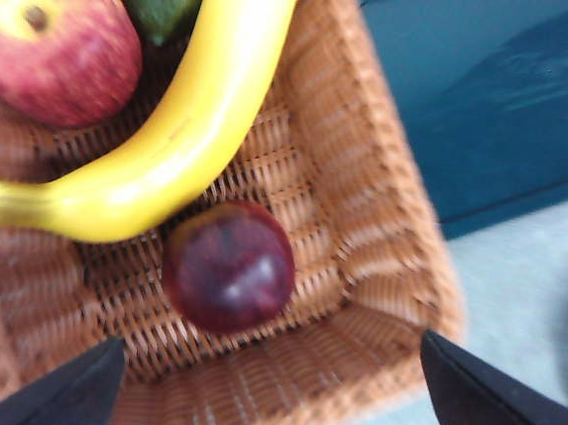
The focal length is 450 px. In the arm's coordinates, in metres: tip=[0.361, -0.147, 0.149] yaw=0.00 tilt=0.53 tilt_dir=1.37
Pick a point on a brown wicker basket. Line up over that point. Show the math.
Brown wicker basket: at (208, 401)
Going straight down, the gripper lands at: (258, 334)
Error right in the image ≈ -0.021 m
Error up in the image ≈ -0.030 m
Image right, in the arm's axes = (cos(yaw), sin(yaw)) = (cos(0.00), sin(0.00)) = (1.000, 0.000)
Image up, in the arm's axes = (-sin(yaw), cos(yaw)) = (0.000, 1.000)
Move = error right * image right + error up * image up = -0.021 * (1.000, 0.000) + (-0.030) * (0.000, 1.000) = (-0.021, -0.030) m
Target = tip + move = (0.361, -0.147) + (-0.021, -0.030) = (0.340, -0.177) m
Distance to move = sqrt((-0.021)^2 + (-0.030)^2) = 0.037 m
Lined up before the move (within 0.02 m)? 0.037 >= 0.02, so no
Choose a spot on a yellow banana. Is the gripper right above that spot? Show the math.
Yellow banana: at (120, 195)
Going straight down, the gripper lands at: (258, 334)
Error right in the image ≈ -0.059 m
Error up in the image ≈ 0.059 m
Image right, in the arm's axes = (cos(yaw), sin(yaw)) = (cos(0.00), sin(0.00)) = (1.000, 0.000)
Image up, in the arm's axes = (-sin(yaw), cos(yaw)) = (0.000, 1.000)
Move = error right * image right + error up * image up = -0.059 * (1.000, 0.000) + 0.059 * (0.000, 1.000) = (-0.059, 0.059) m
Target = tip + move = (0.361, -0.147) + (-0.059, 0.059) = (0.302, -0.088) m
Distance to move = sqrt((-0.059)^2 + 0.059^2) = 0.083 m
Lined up (within 0.02 m)? 0.083 >= 0.02, so no
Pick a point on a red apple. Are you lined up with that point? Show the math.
Red apple: at (60, 58)
Going straight down, the gripper lands at: (258, 334)
Error right in the image ≈ -0.079 m
Error up in the image ≈ 0.109 m
Image right, in the arm's axes = (cos(yaw), sin(yaw)) = (cos(0.00), sin(0.00)) = (1.000, 0.000)
Image up, in the arm's axes = (-sin(yaw), cos(yaw)) = (0.000, 1.000)
Move = error right * image right + error up * image up = -0.079 * (1.000, 0.000) + 0.109 * (0.000, 1.000) = (-0.079, 0.109) m
Target = tip + move = (0.361, -0.147) + (-0.079, 0.109) = (0.282, -0.038) m
Distance to move = sqrt((-0.079)^2 + 0.109^2) = 0.135 m
Lined up (within 0.02 m)? 0.135 >= 0.02, so no
